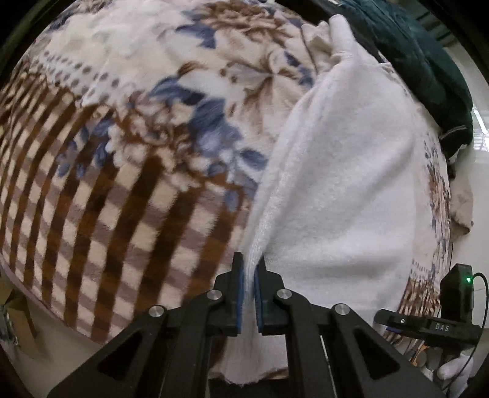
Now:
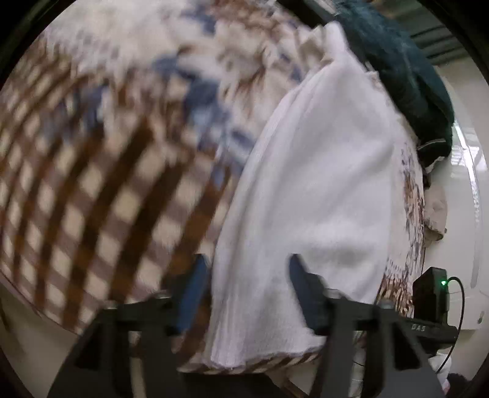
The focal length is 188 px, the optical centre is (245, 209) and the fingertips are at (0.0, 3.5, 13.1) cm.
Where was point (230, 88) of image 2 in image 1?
[237, 104]
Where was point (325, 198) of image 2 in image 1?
[343, 210]
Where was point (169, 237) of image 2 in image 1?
[187, 263]
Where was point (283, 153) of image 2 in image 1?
[297, 167]
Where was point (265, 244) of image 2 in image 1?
[280, 263]
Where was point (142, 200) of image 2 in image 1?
[158, 229]
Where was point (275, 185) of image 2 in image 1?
[289, 202]
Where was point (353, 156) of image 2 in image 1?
[371, 160]
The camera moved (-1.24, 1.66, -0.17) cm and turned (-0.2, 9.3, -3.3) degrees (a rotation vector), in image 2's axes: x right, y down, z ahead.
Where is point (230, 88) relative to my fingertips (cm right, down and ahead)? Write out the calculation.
Match in image 1: (237, 104)
Lens distortion: too large to triangulate
Estimated depth ≈ 15.1 cm
Right of the camera ≈ -1.4 cm
Down from the camera ≈ -11.4 cm
Offset = (right, down, depth) - fingertips = (-1.4, -11.4, 15.1) - (0.0, 3.5, 13.1) = (-1.4, -14.9, 2.0) cm
Would closing now pinch that exact spot? no
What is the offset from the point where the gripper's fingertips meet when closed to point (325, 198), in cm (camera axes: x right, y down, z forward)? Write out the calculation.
Match in image 1: (343, 210)
Lens distortion: too large to triangulate
Estimated depth ≈ 17.4 cm
Right of the camera ≈ 8.0 cm
Down from the camera ≈ -1.0 cm
Offset = (right, down, depth) - fingertips = (8.0, -1.0, 17.4) - (0.0, 3.5, 13.1) = (8.0, -4.5, 4.3) cm
Would closing now pinch that exact spot? no
